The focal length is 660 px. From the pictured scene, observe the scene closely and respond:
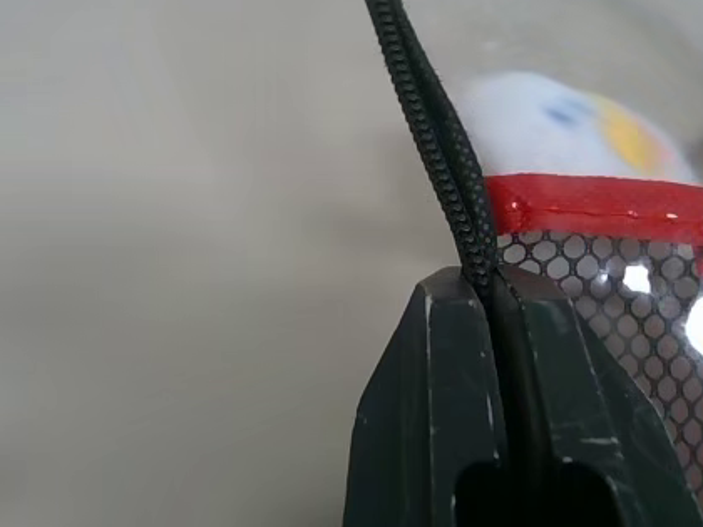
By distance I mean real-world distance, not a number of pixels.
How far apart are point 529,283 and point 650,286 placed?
33 mm

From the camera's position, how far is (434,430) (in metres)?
0.06

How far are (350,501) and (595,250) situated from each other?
0.06 m

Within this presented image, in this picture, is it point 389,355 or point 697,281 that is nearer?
point 389,355

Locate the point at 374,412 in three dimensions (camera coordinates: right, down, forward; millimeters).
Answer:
(2, 15, 66)

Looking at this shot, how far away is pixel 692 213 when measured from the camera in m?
0.11

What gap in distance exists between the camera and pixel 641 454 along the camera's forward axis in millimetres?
61

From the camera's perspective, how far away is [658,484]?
0.193ft

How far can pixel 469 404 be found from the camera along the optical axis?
0.06 meters

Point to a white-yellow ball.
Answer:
(576, 131)

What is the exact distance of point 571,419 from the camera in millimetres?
62

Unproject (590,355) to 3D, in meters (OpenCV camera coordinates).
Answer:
(0.025, 0.010, 0.069)

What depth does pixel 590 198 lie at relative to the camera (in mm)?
105

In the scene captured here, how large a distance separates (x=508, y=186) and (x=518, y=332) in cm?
3.8

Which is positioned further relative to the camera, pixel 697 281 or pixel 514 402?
pixel 697 281

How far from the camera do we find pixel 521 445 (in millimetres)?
64
